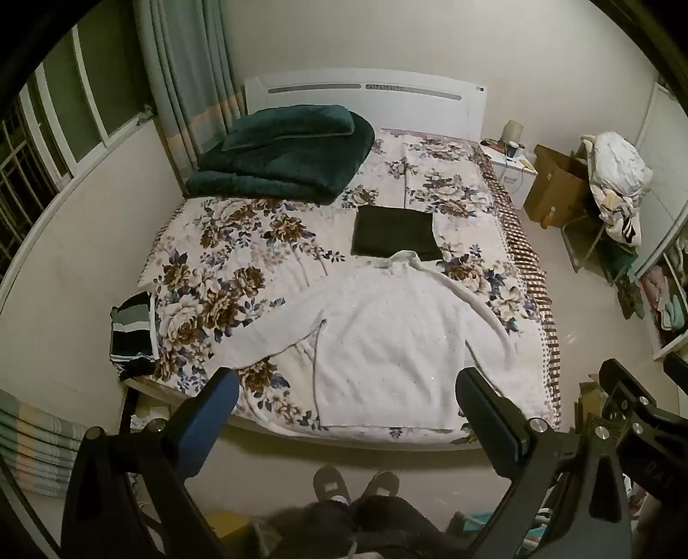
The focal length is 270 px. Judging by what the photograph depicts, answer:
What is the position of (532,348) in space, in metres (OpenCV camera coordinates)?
(0.613, 0.183, 0.695)

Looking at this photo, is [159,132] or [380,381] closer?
[380,381]

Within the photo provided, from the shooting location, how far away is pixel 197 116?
1.167m

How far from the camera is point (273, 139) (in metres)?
1.097

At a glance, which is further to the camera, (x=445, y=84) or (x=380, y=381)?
(x=445, y=84)

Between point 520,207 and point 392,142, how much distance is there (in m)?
1.175

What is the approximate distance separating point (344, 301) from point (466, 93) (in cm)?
173.5

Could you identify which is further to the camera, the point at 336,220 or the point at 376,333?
the point at 336,220

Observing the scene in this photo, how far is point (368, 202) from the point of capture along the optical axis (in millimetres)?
1090

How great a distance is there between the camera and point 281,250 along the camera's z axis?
0.935m

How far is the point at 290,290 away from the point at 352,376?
33.9 cm

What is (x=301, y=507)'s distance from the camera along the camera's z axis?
2.603ft

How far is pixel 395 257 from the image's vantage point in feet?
2.881

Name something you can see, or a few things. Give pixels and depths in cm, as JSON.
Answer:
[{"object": "floral bedsheet", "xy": [241, 241], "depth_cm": 96.1}, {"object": "white knit long-sleeved sweater", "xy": [379, 336], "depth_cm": 73.7}]

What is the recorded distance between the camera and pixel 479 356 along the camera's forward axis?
69.8cm

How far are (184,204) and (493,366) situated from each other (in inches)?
58.97

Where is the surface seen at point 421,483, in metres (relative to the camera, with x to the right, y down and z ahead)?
(0.310, 0.785, 0.844)

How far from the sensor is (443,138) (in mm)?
1542
